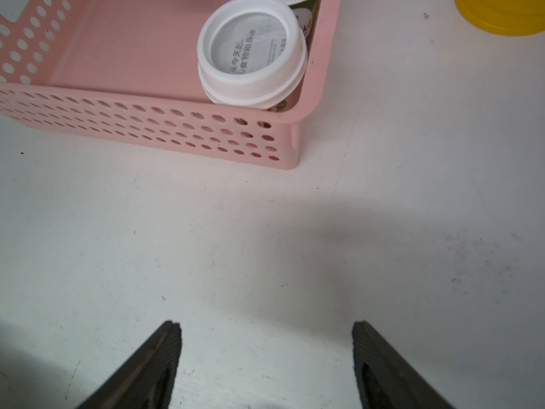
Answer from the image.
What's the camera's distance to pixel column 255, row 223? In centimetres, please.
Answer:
19.2 centimetres
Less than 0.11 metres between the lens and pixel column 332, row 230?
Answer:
Nope
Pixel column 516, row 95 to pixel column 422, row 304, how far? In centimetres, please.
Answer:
17.7 centimetres
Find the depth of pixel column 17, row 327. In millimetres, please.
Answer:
192 millimetres
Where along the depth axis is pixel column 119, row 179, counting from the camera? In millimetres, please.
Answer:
219 millimetres
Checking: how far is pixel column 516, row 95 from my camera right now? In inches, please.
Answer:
7.7 inches
